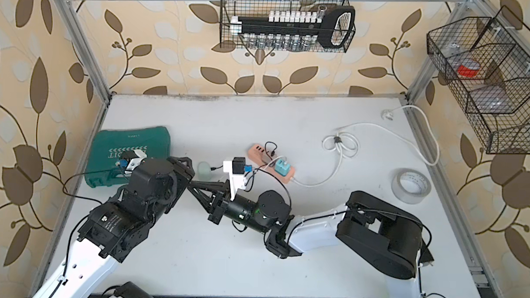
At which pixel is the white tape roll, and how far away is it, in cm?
(411, 186), 97.4 cm
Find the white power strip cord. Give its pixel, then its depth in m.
(341, 144), 1.034 m
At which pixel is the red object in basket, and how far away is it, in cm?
(467, 69), 81.3 cm
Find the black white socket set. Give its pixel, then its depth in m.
(331, 26), 0.848 m
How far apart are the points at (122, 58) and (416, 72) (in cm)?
106.4
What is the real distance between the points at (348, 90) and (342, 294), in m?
0.734
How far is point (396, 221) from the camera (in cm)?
52.2
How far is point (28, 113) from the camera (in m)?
0.855
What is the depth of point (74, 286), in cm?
44.0
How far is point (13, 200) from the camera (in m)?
0.774
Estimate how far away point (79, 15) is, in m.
1.017
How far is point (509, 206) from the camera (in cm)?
82.4
